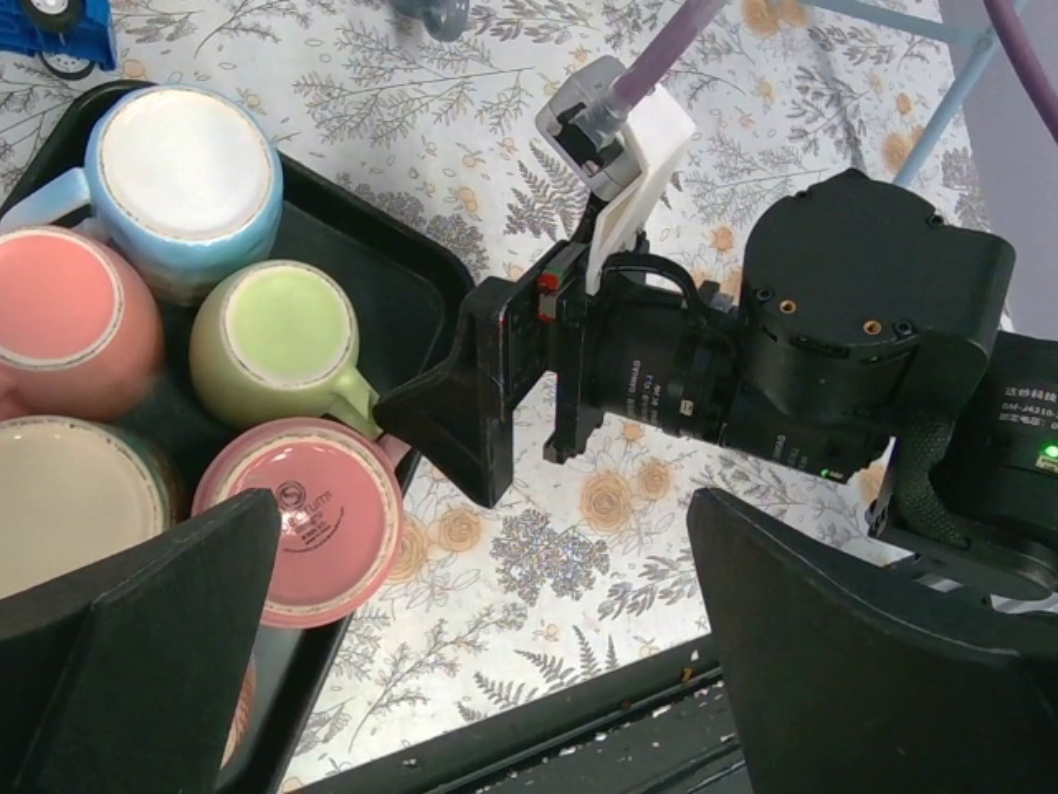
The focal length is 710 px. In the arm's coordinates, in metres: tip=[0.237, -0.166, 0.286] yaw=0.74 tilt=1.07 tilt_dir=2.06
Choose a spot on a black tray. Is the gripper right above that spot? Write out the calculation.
Black tray: at (404, 277)
Going straight down, the gripper lands at: (332, 500)
Gap right in the picture ≈ 0.062 m
Gap up in the picture ≈ 0.139 m
Picture right, in the arm's axes = (cos(yaw), sin(yaw)) = (cos(0.74), sin(0.74)) = (0.738, 0.674)
Picture up, in the arm's axes = (-sin(yaw), cos(yaw)) = (-0.674, 0.738)
Move = gap right × picture right + gap up × picture up = 0.062 × (0.738, 0.674) + 0.139 × (-0.674, 0.738) = (-0.048, 0.144) m
Goal = tip + move = (0.237, -0.166) + (-0.048, 0.144) = (0.189, -0.022) m
Length of the move = √((-0.048)² + 0.144²) = 0.152 m
Lined up (within 0.02 m)? 0.152 ≥ 0.02, so no
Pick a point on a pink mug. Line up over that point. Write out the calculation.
Pink mug: at (326, 472)
Going straight down, the gripper lands at: (332, 500)
Gap right in the picture ≈ -0.003 m
Gap up in the picture ≈ 0.012 m
Picture right, in the arm's axes = (cos(yaw), sin(yaw)) = (cos(0.74), sin(0.74)) = (0.738, 0.674)
Picture up, in the arm's axes = (-sin(yaw), cos(yaw)) = (-0.674, 0.738)
Move = gap right × picture right + gap up × picture up = -0.003 × (0.738, 0.674) + 0.012 × (-0.674, 0.738) = (-0.010, 0.007) m
Goal = tip + move = (0.237, -0.166) + (-0.010, 0.007) = (0.227, -0.159) m
Length of the move = √((-0.010)² + 0.007²) = 0.012 m
Already lined up (within 0.02 m)? 0.012 < 0.02, so yes
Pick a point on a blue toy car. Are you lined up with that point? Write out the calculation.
Blue toy car: at (58, 32)
Going straight down, the gripper lands at: (332, 500)
Gap right in the picture ≈ -0.125 m
Gap up in the picture ≈ 0.220 m
Picture right, in the arm's axes = (cos(yaw), sin(yaw)) = (cos(0.74), sin(0.74)) = (0.738, 0.674)
Picture up, in the arm's axes = (-sin(yaw), cos(yaw)) = (-0.674, 0.738)
Move = gap right × picture right + gap up × picture up = -0.125 × (0.738, 0.674) + 0.220 × (-0.674, 0.738) = (-0.241, 0.078) m
Goal = tip + move = (0.237, -0.166) + (-0.241, 0.078) = (-0.004, -0.088) m
Length of the move = √((-0.241)² + 0.078²) = 0.253 m
Lined up (within 0.02 m)? 0.253 ≥ 0.02, so no
